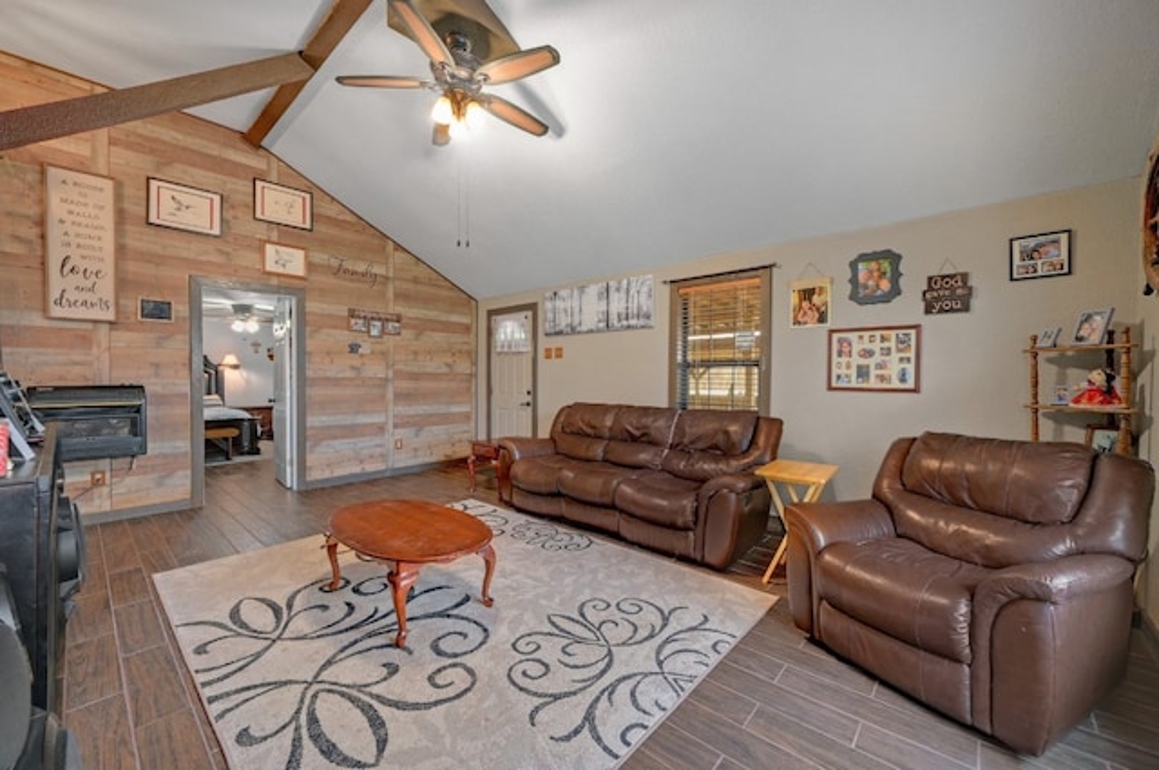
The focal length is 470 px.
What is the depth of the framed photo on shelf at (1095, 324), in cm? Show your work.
Edges: (1071, 341), (1113, 308)
True size ~ 28.9 cm
Apparent size = sqrt((1113 - 1071)**2 + (341 - 308)**2) = 53 px
Depth = focal length * true size / apparent size = 470 * 28.9 / 53 = 256.3 cm
